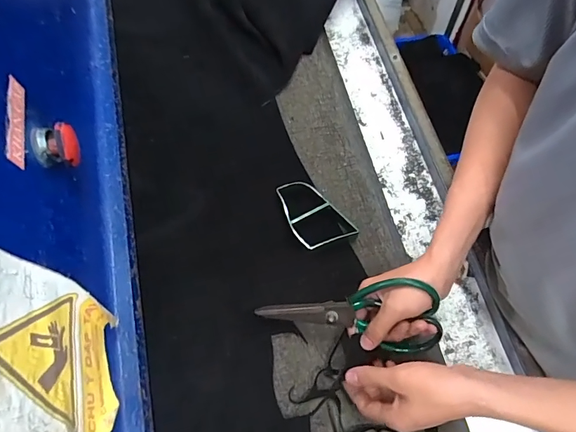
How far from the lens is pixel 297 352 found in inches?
19.64

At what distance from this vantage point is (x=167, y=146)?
1.966 ft

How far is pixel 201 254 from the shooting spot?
541 millimetres

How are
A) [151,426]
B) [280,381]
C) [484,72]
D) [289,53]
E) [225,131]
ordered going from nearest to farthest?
[151,426], [280,381], [225,131], [289,53], [484,72]

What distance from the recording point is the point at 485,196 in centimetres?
41.4

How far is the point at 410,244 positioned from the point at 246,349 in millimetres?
277

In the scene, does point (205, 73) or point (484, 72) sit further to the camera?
point (484, 72)

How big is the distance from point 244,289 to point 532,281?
34.2cm

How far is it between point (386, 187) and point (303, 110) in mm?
184

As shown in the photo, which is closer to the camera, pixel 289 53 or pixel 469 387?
pixel 469 387

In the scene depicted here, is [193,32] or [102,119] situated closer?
[102,119]

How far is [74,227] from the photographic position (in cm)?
38.6

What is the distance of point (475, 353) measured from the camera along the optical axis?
51.9 centimetres

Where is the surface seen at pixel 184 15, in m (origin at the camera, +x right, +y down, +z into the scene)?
(-0.176, -0.343, 0.693)

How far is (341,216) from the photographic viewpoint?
1.763ft

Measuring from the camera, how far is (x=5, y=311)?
268 mm

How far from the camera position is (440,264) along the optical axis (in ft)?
1.370

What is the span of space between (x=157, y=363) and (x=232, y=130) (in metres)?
0.345

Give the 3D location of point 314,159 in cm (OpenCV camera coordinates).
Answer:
(4.2, -8.7, 60.9)

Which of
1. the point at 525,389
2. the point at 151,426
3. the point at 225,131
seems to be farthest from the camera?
the point at 225,131

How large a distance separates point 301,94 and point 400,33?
59.22 inches

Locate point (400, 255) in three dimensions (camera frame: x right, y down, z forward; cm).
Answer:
(15.5, 5.4, 53.5)

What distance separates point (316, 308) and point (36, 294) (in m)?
0.276
